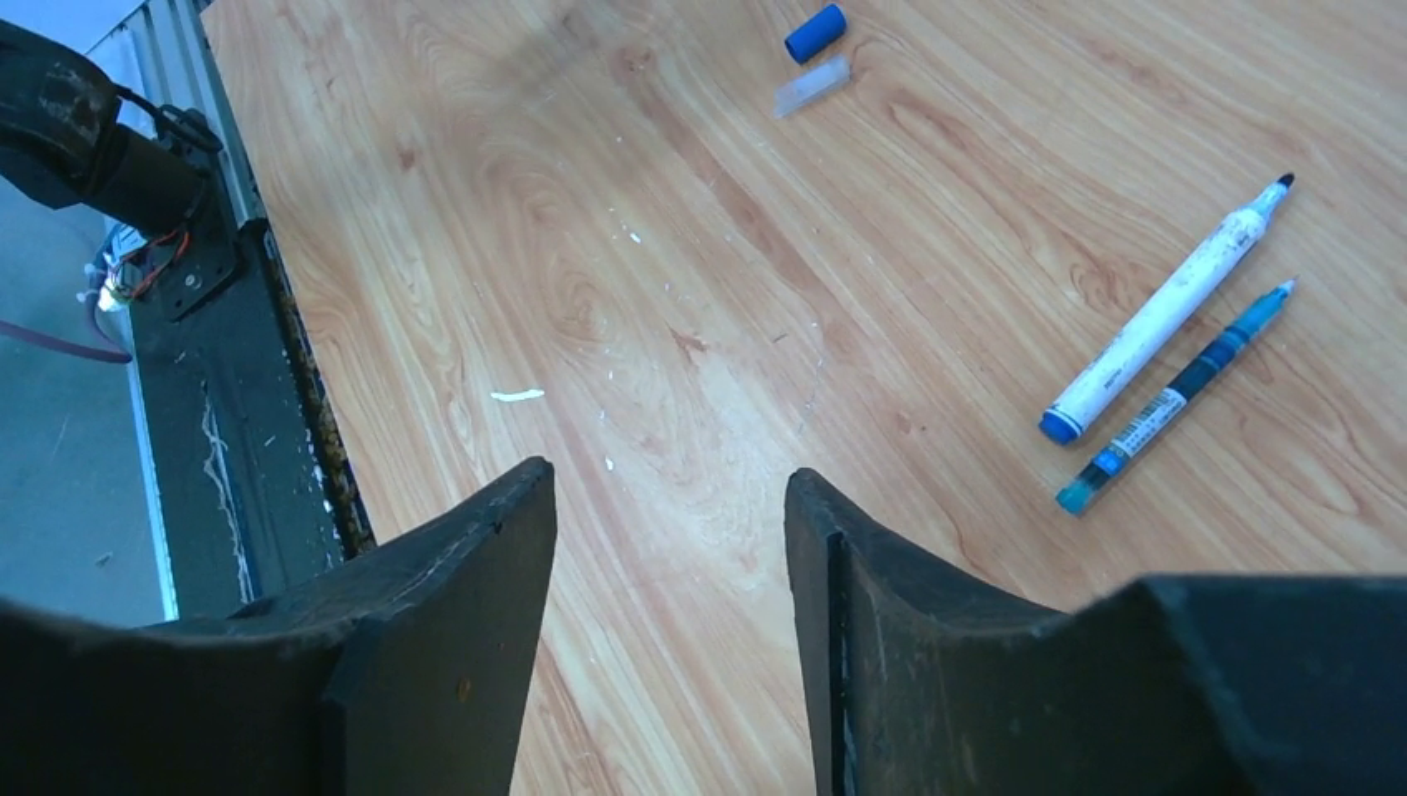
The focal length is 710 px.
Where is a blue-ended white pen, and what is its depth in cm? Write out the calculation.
Location: (1213, 257)
Endpoints: (1050, 437), (1290, 174)
Span in pixels = sqrt((1290 - 1050)^2 + (437 - 174)^2) = 356 px
Physical span: about 14.0 cm
Distance from the camera = focal length * physical span / span in pixels = 710 * 14.0 / 356 = 27.9 cm
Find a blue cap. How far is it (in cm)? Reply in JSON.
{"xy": [828, 32], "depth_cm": 37.4}
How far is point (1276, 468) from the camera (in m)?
0.255
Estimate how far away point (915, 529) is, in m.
0.292
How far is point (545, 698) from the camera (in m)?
0.325
